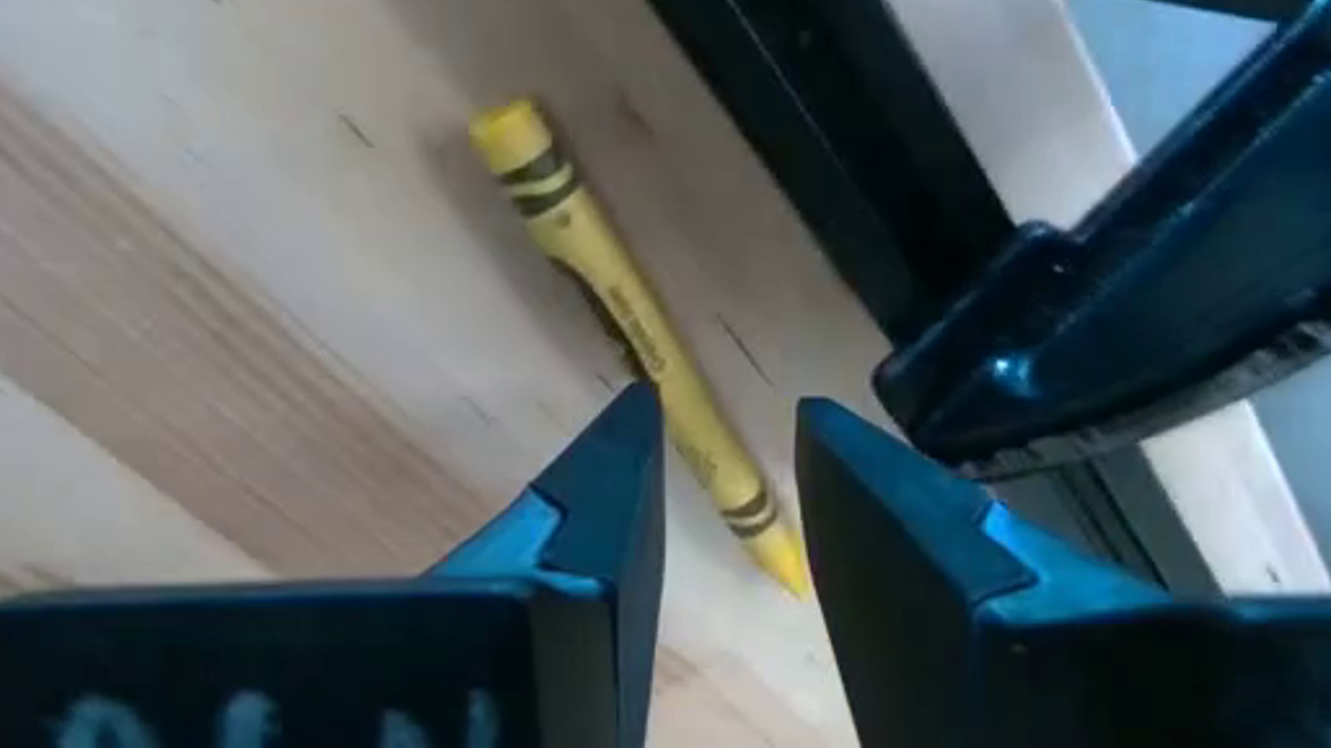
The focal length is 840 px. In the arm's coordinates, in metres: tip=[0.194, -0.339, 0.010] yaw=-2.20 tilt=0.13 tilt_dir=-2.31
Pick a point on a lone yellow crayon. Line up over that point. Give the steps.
Lone yellow crayon: at (607, 309)
Going straight down, the gripper lands at: (728, 368)
Offset right in the image ≈ -0.017 m
Offset up in the image ≈ 0.012 m
Image right, in the arm's axes = (cos(yaw), sin(yaw)) = (cos(-2.20), sin(-2.20)) = (-0.589, -0.808)
Image up, in the arm's axes = (-sin(yaw), cos(yaw)) = (0.808, -0.589)
Move = offset right × image right + offset up × image up = -0.017 × (-0.589, -0.808) + 0.012 × (0.808, -0.589) = (0.020, 0.007) m
Goal = tip + move = (0.194, -0.339) + (0.020, 0.007) = (0.214, -0.332) m
Distance to move = √(0.020² + 0.007²) = 0.021 m
Lined up already (within 0.02 m)? 0.021 ≥ 0.02, so no
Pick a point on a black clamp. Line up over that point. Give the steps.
Black clamp: at (1174, 309)
Going straight down, the gripper lands at: (728, 368)
Offset right in the image ≈ 0.040 m
Offset up in the image ≈ 0.024 m
Image right, in the arm's axes = (cos(yaw), sin(yaw)) = (cos(-2.20), sin(-2.20)) = (-0.589, -0.808)
Image up, in the arm's axes = (-sin(yaw), cos(yaw)) = (0.808, -0.589)
Move = offset right × image right + offset up × image up = 0.040 × (-0.589, -0.808) + 0.024 × (0.808, -0.589) = (-0.004, -0.046) m
Goal = tip + move = (0.194, -0.339) + (-0.004, -0.046) = (0.190, -0.385) m
Distance to move = √((-0.004)² + (-0.046)²) = 0.046 m
Lined up already (within 0.02 m)? 0.046 ≥ 0.02, so no
